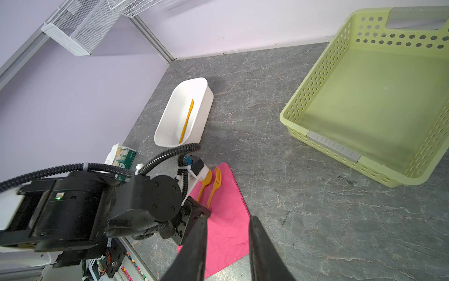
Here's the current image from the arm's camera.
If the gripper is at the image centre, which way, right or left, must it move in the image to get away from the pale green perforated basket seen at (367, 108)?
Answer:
left
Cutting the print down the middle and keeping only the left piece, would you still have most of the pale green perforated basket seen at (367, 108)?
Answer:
no
